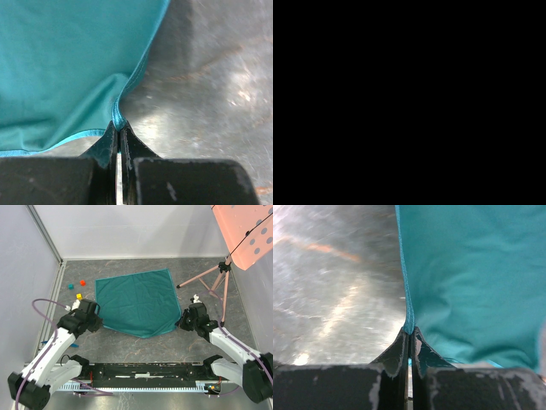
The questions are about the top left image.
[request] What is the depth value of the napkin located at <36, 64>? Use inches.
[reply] Roughly 8.6 inches from the viewpoint.
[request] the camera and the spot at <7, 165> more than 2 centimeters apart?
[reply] yes
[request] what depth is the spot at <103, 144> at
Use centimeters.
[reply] Roughly 9.3 centimeters from the viewpoint.
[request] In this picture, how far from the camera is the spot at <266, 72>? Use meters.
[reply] 0.141 meters or so.
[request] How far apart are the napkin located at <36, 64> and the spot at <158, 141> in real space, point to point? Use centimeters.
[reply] Straight line: 17.3 centimeters.
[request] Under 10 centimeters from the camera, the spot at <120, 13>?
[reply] no
